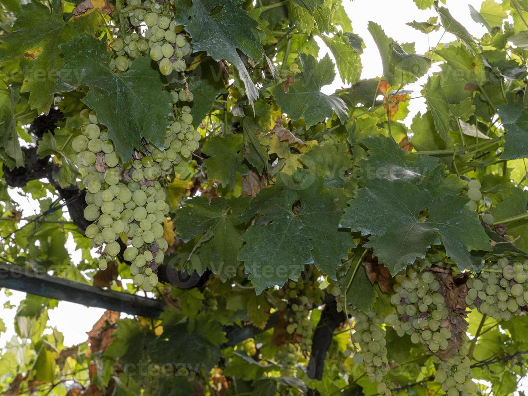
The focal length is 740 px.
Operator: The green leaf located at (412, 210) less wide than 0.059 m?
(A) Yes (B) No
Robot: B
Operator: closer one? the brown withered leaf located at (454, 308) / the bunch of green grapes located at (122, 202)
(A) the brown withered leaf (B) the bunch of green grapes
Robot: B
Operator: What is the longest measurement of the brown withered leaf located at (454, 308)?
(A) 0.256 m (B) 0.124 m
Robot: B
